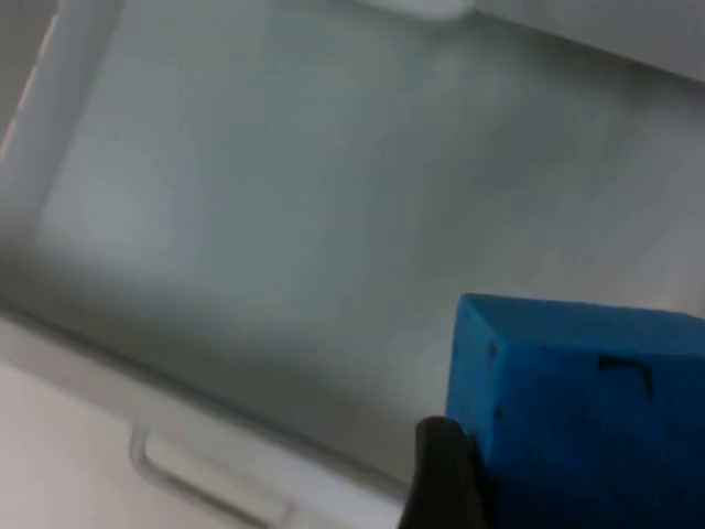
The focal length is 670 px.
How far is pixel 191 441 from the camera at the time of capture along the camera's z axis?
0.271m

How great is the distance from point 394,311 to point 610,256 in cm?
9.3

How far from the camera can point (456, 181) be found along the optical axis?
29.4 centimetres

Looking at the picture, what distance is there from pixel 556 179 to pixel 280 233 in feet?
0.396

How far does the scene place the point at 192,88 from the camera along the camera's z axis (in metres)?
0.311

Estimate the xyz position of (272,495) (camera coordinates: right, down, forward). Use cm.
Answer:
(-3.2, 8.6, 27.3)

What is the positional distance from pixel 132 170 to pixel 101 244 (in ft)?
0.120

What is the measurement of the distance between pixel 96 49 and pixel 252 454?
8.07 inches

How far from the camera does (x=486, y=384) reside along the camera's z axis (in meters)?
0.107

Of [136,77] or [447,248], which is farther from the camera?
[136,77]

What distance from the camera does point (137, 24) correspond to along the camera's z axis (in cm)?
29.5

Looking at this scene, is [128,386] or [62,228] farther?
[62,228]

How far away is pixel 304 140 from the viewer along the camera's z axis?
0.303 meters

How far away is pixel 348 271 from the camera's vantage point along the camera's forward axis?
29.1 cm

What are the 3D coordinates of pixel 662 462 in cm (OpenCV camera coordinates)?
(4.6, 2.6, 10.0)

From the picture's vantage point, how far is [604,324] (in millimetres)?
114

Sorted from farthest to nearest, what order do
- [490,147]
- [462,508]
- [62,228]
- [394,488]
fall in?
[62,228], [490,147], [394,488], [462,508]

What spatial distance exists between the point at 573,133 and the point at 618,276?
64 mm

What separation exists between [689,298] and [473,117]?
0.379 feet

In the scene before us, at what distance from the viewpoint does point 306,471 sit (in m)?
0.258

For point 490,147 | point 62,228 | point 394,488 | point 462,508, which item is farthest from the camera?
point 62,228

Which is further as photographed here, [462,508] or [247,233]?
[247,233]

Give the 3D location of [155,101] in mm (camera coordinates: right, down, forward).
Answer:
(-91, -85, 315)
